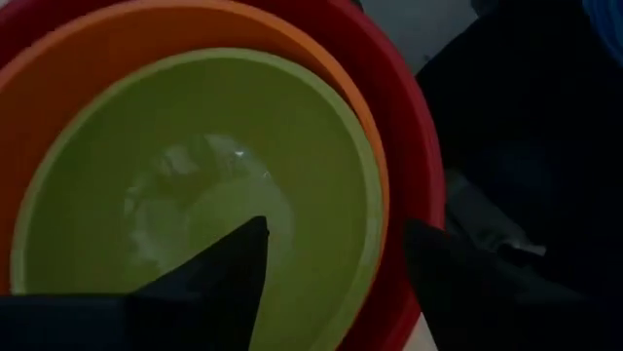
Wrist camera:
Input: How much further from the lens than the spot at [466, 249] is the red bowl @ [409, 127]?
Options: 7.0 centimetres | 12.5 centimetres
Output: 7.0 centimetres
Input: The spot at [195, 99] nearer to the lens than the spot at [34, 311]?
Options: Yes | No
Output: No
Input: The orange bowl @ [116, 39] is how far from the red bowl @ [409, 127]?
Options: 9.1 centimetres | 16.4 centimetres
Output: 16.4 centimetres
